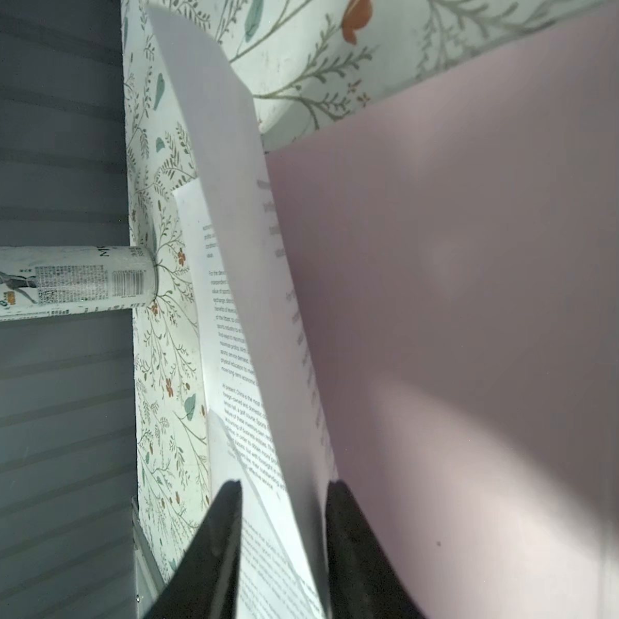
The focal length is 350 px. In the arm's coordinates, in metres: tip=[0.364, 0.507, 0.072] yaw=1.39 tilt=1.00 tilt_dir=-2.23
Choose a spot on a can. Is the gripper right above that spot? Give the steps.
Can: pixel (8, 282)
Where the gripper would land: (402, 441)
Error right in the picture ~ -0.265 m
Error up in the picture ~ 0.053 m
Picture right, in the arm's axes = (cos(yaw), sin(yaw)) = (cos(1.39), sin(1.39)) = (0.180, 0.984)
Picture up, in the arm's axes = (-sin(yaw), cos(yaw)) = (-0.984, 0.180)
Move = error right * picture right + error up * picture up = -0.265 * (0.180, 0.984) + 0.053 * (-0.984, 0.180) = (-0.100, -0.251) m
Target = tip + move = (0.364, 0.507) + (-0.100, -0.251) = (0.264, 0.256) m
Length of the move = sqrt((-0.100)**2 + (-0.251)**2) = 0.270 m
Lined up (within 0.02 m)? 0.270 >= 0.02, so no
